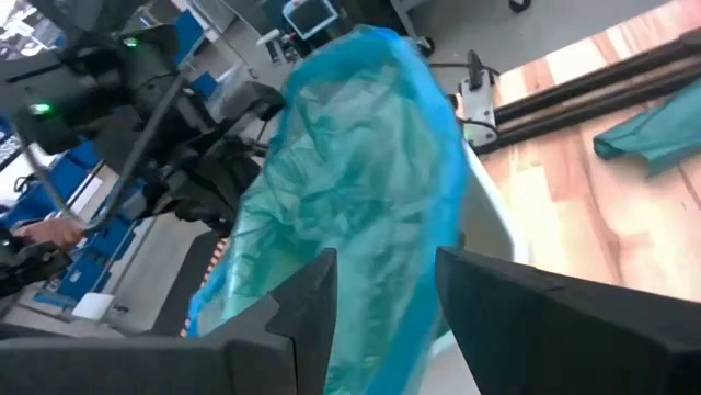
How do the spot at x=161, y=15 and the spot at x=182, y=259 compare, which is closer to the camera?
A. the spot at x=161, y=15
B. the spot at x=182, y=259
B
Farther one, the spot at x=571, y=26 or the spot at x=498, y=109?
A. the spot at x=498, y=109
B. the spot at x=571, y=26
B
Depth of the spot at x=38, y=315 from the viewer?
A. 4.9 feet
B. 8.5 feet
B
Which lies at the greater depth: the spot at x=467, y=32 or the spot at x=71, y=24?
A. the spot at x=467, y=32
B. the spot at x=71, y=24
A
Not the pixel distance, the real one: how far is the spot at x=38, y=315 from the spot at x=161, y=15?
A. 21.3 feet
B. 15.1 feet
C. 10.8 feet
C
